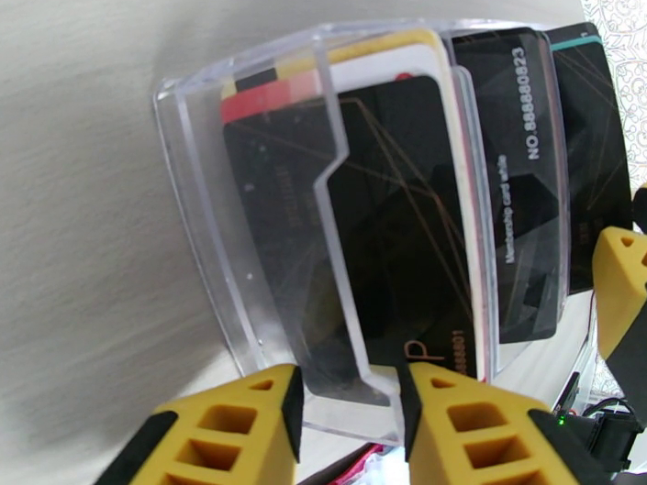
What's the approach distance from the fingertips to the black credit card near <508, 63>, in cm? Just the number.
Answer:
2.5
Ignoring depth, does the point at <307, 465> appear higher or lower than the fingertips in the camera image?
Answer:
Lower
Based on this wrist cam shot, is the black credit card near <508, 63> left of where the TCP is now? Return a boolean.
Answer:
False
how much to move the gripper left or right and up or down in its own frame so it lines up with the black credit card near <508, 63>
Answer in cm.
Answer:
3.7 to the right and 7.7 up
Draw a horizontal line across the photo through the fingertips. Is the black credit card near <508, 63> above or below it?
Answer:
Above
